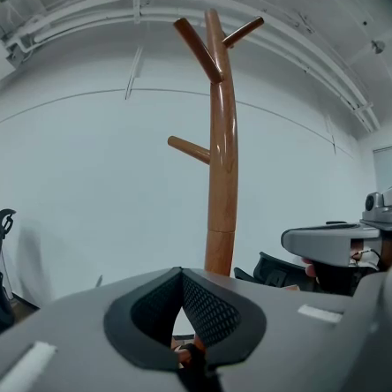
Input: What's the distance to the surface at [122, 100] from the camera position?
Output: 85.3 cm, roughly.
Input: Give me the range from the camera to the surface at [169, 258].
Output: Looks like 86.7 cm.
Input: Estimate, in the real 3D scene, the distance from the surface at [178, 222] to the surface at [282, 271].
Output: ~66.2 cm
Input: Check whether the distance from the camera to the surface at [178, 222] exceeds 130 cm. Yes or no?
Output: no
